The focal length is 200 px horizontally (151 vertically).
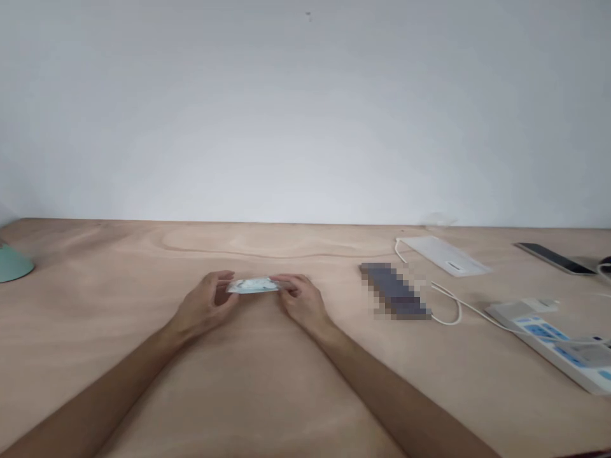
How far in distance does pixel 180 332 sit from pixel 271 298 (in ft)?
0.57

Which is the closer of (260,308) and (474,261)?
(260,308)

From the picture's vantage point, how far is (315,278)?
0.48 meters

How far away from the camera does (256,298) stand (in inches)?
14.98

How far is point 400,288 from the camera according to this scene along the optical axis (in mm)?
475

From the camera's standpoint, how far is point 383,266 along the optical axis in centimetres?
52.5

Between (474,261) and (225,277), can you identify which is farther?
(474,261)

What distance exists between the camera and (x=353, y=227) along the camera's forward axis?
2.402 feet

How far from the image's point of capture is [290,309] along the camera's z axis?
1.104ft

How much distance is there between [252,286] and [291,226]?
0.33 metres

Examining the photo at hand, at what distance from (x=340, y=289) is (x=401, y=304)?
0.12 meters

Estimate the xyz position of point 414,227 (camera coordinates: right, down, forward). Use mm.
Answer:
(389, -6, 830)

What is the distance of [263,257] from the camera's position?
0.49m

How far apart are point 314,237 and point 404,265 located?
0.804 ft

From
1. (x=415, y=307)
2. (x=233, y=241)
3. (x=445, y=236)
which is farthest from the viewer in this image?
(x=445, y=236)

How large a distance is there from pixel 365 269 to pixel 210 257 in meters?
0.38

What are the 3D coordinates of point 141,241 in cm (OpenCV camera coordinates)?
(-42.6, 4.4, 45.2)

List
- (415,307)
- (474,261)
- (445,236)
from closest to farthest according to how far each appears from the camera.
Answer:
1. (415,307)
2. (474,261)
3. (445,236)

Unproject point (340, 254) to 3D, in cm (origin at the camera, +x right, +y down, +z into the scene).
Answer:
(9.0, 9.2, 57.8)

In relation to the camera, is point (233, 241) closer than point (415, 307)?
No

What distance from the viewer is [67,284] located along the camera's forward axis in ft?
0.97

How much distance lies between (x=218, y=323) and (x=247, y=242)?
0.924 ft

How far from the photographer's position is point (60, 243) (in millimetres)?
376
